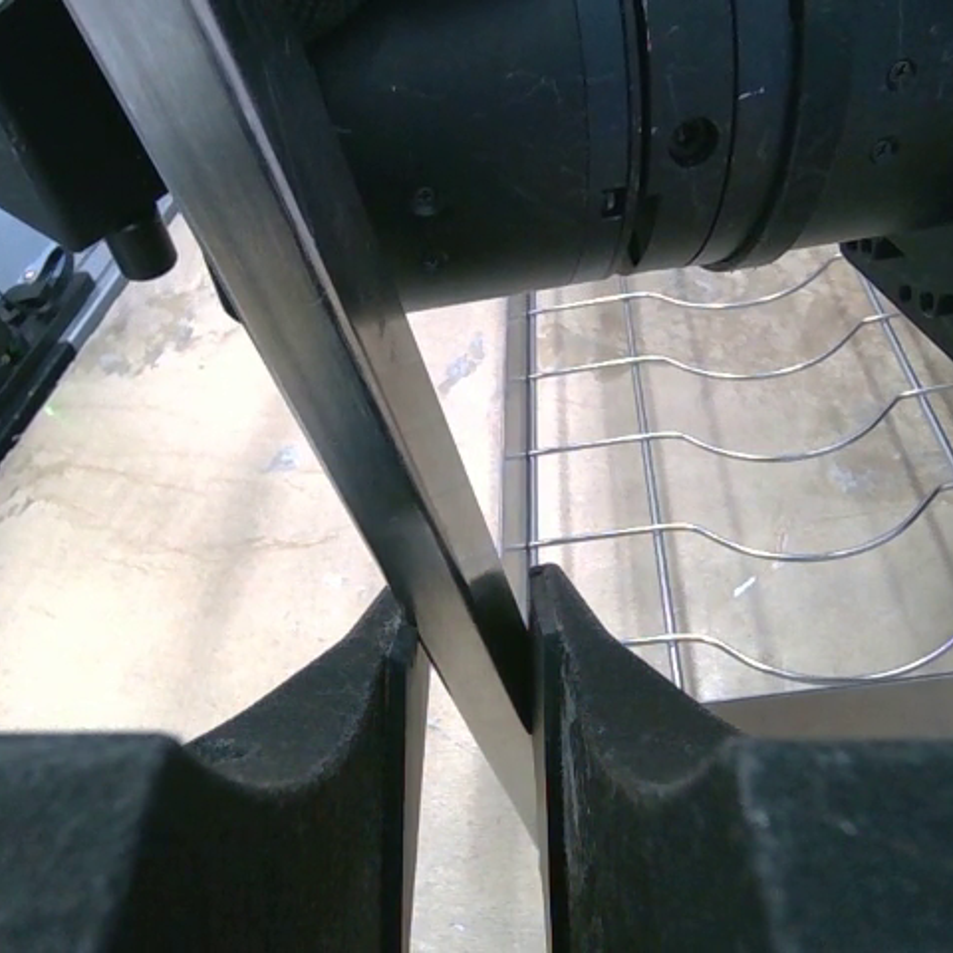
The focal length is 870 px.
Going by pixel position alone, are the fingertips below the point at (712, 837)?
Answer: No.
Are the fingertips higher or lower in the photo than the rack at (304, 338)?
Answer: The fingertips are lower in the photo.
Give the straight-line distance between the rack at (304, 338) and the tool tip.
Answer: Looks like 7.7 cm.
